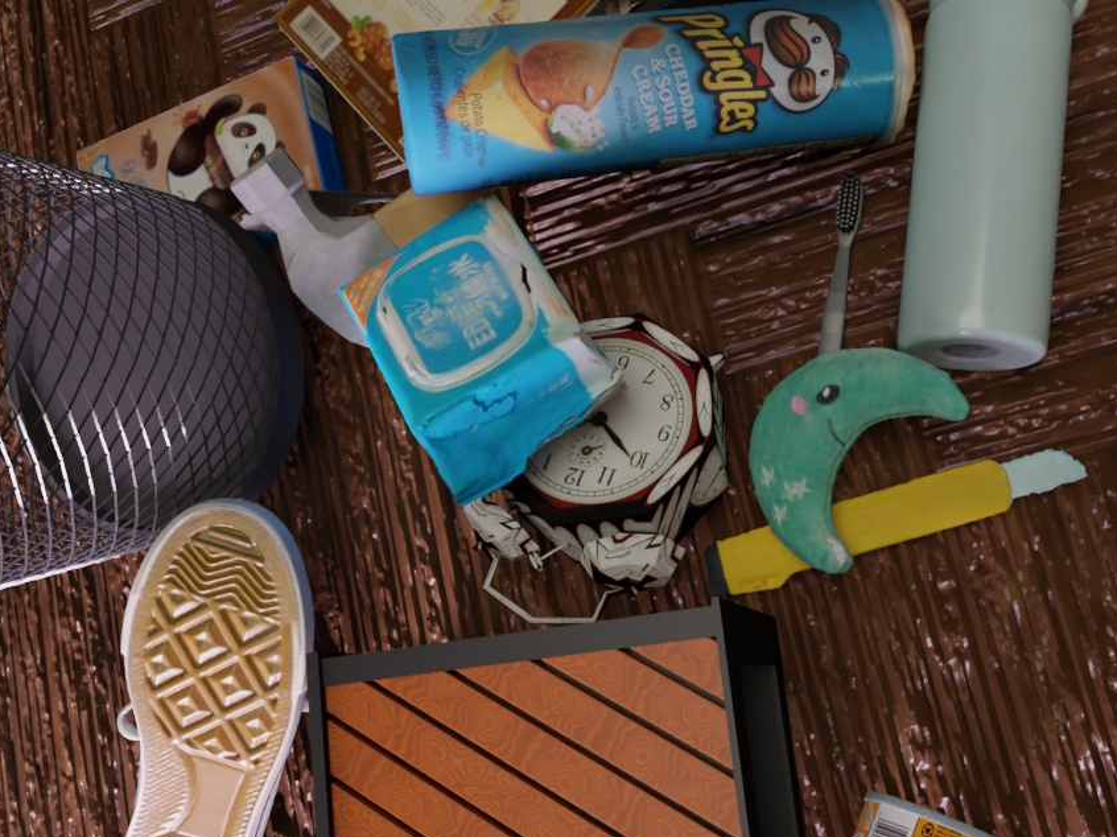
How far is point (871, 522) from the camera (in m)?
0.553
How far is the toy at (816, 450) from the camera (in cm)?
55.1
